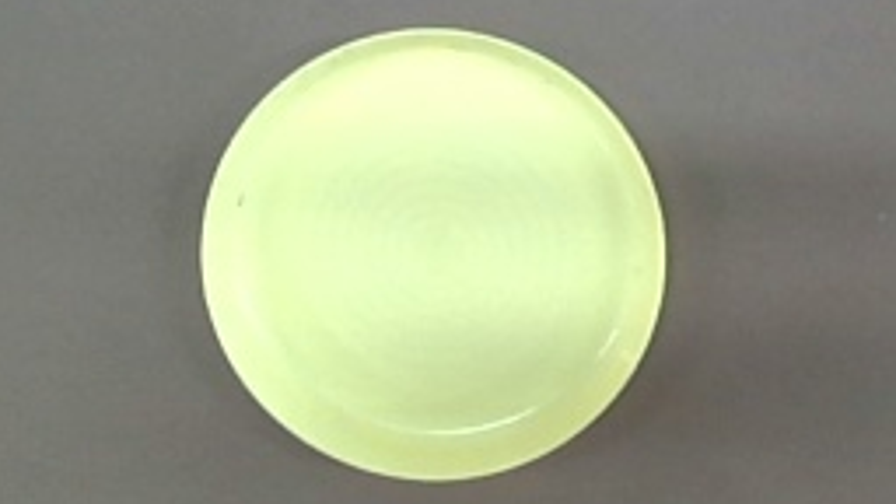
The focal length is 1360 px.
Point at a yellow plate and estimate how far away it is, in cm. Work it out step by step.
Location: (435, 225)
Opposite edges: (201, 253), (663, 253)
Size in pixels = 663 - 201 = 462 px
Actual size ≈ 18.6 cm
Depth = focal length × actual size / size in pixels = 1360 × 18.6 / 462 = 54.8 cm
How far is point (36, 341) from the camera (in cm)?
55.9
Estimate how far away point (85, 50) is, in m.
0.543
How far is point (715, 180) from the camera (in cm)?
55.8
